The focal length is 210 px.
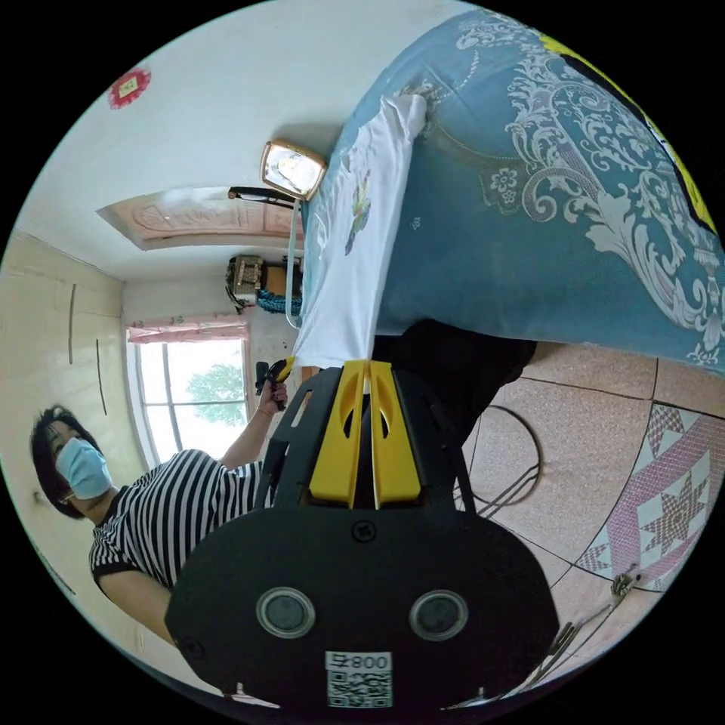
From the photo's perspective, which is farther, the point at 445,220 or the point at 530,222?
the point at 445,220

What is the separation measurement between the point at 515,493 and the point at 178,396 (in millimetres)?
4453

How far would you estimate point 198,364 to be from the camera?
289.6 cm

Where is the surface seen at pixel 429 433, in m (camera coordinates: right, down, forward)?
(0.025, 0.024, 0.076)

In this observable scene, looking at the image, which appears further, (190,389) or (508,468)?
(190,389)

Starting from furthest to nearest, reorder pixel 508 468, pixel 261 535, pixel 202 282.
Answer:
pixel 202 282, pixel 508 468, pixel 261 535

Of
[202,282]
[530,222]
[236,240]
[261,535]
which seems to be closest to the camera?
[261,535]

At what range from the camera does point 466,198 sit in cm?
21.5

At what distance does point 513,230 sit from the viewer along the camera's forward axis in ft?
0.558

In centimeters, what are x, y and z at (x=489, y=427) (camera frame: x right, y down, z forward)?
(50.9, 24.0, 75.5)

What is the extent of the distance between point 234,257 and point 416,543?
299.5cm

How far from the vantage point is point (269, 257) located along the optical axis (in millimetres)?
2258

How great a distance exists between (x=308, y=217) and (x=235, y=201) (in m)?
0.818

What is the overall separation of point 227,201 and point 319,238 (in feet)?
4.013

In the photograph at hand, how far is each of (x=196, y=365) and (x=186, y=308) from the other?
963 millimetres

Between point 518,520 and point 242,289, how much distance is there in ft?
9.943

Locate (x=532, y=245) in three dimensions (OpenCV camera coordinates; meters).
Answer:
(0.174, -0.128, 0.154)

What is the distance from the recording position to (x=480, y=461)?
2.590 feet

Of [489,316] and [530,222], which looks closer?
[530,222]

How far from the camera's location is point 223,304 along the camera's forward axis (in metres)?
2.757

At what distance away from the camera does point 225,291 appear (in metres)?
2.735

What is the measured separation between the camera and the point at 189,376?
113.03 inches

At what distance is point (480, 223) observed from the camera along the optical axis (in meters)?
0.206
